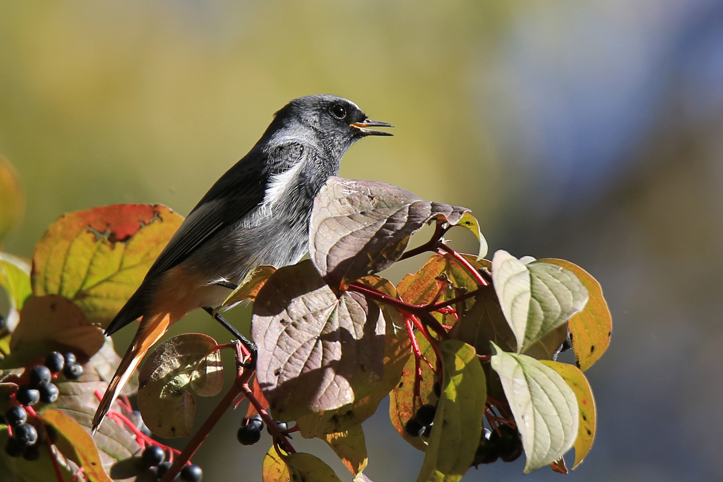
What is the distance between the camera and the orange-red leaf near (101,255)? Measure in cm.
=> around 25 cm
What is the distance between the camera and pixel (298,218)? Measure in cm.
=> around 32 cm
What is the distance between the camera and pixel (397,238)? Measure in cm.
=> around 17 cm
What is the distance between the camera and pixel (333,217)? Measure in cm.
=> around 18 cm
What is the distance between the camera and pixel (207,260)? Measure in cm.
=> around 32 cm
